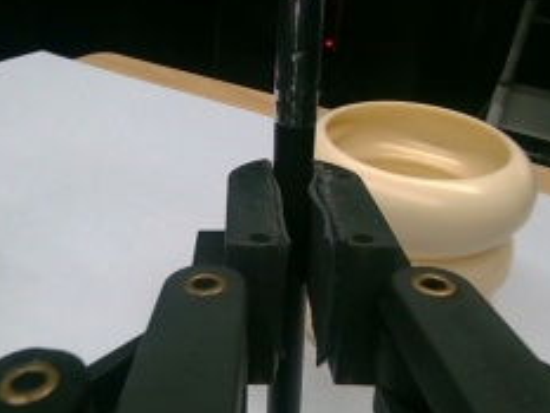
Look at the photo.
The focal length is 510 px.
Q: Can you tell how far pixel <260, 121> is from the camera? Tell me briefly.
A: Approximately 0.478 m.
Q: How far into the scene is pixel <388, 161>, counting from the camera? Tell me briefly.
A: Estimated at 0.266 m.
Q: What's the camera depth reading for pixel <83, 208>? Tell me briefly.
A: 0.339 m from the camera.
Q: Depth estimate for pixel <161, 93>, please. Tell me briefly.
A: The camera is 0.524 m from pixel <161, 93>.
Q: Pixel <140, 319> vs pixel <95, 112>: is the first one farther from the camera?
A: no
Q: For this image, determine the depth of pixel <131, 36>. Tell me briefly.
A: Estimated at 1.474 m.
